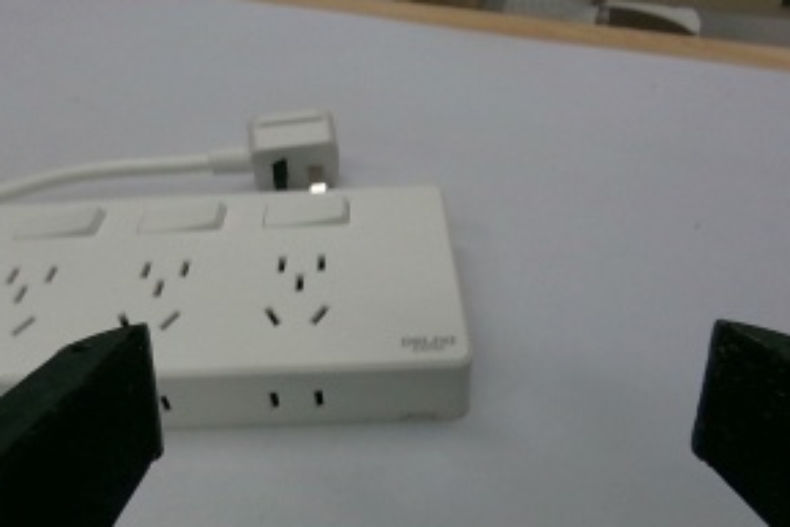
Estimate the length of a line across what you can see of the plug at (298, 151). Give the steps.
Physical size ≈ 3.5 cm
Edges: (250, 151), (337, 151)
Apparent size = 337 − 250 = 87 px
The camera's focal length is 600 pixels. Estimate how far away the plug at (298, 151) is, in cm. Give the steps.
Depth = focal length × physical size ÷ apparent size = 600 × 3.5 ÷ 87 = 24.1 cm
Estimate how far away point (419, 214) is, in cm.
20.7
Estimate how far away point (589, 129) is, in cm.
29.2
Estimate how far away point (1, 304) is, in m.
0.182
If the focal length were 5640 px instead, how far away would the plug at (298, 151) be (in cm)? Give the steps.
Depth = focal length × physical size ÷ apparent size = 5640 × 3.5 ÷ 87 = 226.9 cm
